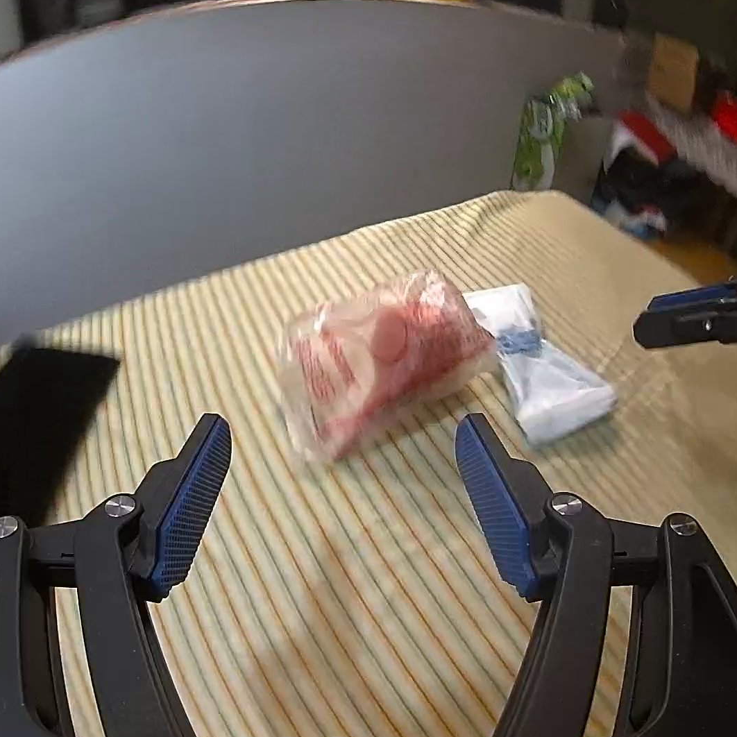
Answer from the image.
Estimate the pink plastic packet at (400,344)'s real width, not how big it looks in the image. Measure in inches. 2.6 in.
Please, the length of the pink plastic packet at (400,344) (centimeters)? 11.5 cm.
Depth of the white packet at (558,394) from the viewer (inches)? 8.9 in.
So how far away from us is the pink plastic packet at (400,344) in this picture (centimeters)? 21.3 cm.
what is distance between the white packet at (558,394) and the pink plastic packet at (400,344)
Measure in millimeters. 104 mm.
